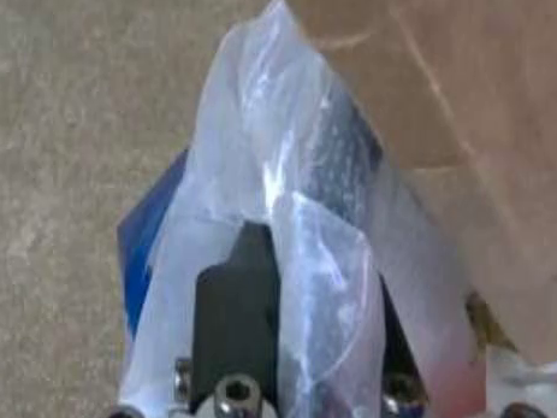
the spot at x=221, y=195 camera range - 14.8 cm
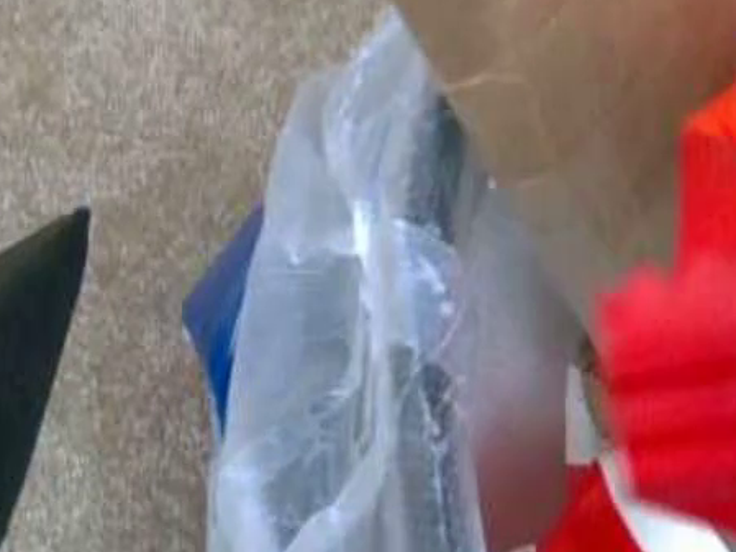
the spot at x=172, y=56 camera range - 42.0 cm
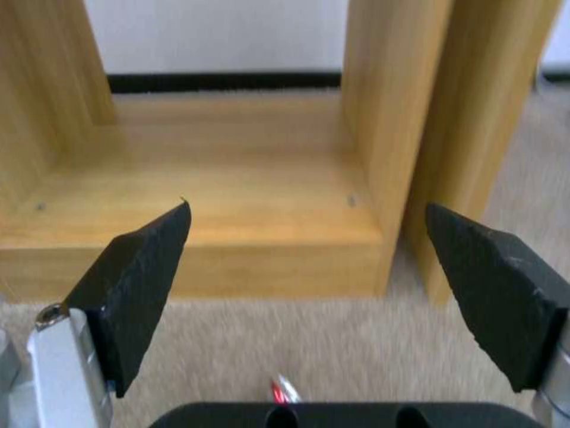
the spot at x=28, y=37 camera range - 47.1 cm
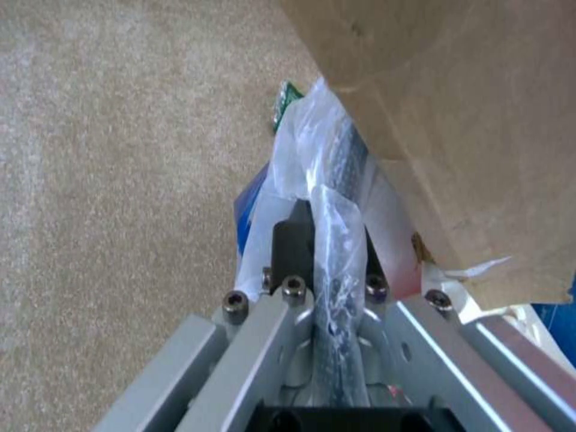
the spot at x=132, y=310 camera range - 38.6 cm
